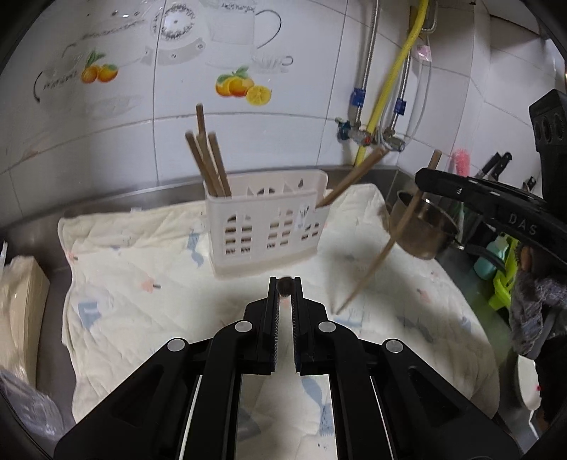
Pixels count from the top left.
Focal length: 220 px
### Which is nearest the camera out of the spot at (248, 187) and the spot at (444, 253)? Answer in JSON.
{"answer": "spot at (248, 187)"}

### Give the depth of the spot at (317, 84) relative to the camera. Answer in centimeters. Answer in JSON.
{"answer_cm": 35.2}

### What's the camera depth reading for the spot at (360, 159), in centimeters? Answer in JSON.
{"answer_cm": 50.5}

